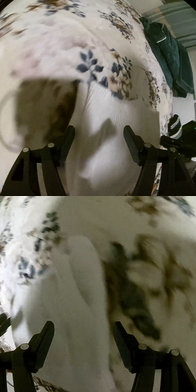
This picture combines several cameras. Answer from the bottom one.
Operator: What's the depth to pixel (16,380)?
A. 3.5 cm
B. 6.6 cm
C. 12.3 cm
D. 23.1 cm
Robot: A. 3.5 cm
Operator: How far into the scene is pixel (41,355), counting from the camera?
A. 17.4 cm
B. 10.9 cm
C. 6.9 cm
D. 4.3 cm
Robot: C. 6.9 cm
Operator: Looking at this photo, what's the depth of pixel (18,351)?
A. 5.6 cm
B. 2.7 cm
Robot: A. 5.6 cm
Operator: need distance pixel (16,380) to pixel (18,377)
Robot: 0.2 cm.
